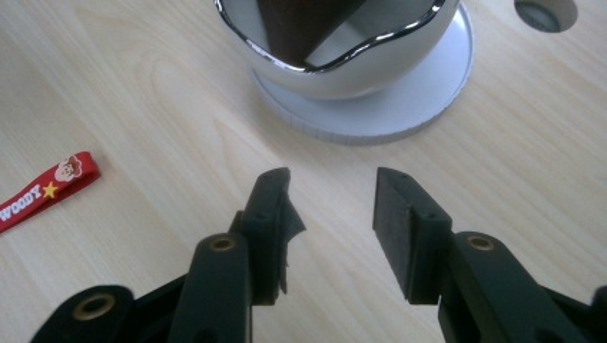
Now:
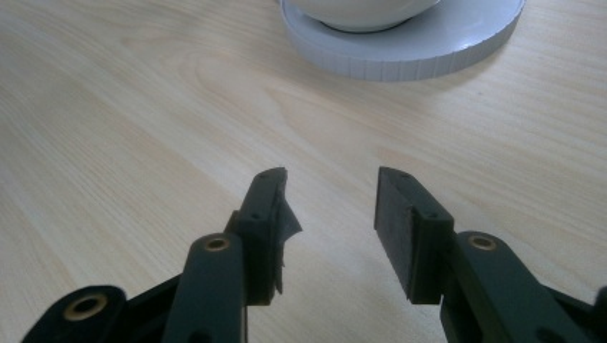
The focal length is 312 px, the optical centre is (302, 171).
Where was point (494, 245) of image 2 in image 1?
on the gripper
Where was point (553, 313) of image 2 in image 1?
on the gripper
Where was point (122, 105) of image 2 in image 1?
[75, 102]
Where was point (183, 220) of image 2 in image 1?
[126, 243]
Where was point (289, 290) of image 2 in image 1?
hidden
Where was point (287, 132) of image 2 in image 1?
[224, 174]
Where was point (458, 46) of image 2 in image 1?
[385, 129]
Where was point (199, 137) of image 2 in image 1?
[147, 161]
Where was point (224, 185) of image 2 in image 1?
[163, 216]
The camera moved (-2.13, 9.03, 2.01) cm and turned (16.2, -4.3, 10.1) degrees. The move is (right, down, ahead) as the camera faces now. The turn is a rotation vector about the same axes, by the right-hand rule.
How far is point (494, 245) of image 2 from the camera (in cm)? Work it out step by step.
Same point in image 1: it moves with the camera, so can't triangulate
Depth ~ 6.8 cm
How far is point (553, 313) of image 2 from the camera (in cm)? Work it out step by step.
Same point in image 1: it moves with the camera, so can't triangulate
Depth ~ 5.0 cm
